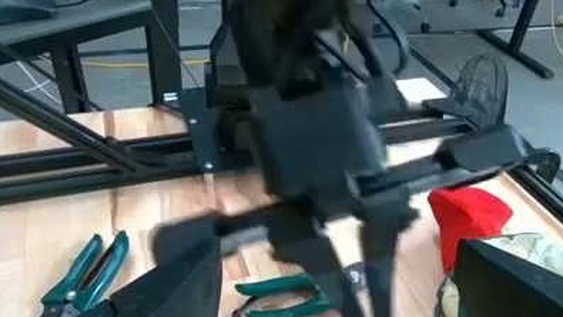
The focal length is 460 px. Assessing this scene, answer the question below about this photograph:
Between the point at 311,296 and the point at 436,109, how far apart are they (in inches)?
17.48

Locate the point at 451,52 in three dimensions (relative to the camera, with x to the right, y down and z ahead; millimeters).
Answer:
(1241, -774, 3345)

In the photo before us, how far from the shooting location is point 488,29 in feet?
12.101

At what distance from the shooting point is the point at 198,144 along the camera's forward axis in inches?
24.87

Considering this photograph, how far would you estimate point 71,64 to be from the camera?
1480mm

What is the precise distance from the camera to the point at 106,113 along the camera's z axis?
28.57 inches

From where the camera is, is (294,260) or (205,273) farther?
(294,260)

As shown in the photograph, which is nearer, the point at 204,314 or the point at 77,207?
the point at 204,314

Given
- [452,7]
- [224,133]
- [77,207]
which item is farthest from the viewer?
[452,7]

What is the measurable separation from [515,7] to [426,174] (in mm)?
4560

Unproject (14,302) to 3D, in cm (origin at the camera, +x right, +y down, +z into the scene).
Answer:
(-25.5, 13.8, 44.8)

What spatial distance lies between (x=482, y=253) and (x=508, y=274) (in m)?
0.011

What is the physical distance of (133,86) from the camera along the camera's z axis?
8.692 feet

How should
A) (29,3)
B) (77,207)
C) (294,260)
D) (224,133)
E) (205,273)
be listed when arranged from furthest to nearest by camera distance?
(29,3), (224,133), (77,207), (294,260), (205,273)

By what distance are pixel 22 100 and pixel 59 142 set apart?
0.147 metres

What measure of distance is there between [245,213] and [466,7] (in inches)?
174.14

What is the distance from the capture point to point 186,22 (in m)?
3.372

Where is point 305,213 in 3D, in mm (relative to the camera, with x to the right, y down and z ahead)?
(12, 27, 222)

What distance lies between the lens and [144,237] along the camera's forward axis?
524 mm

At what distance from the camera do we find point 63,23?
33.72 inches

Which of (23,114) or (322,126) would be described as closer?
(322,126)

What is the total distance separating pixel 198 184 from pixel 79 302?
0.212 metres

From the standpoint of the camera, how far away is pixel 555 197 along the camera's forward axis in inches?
23.80
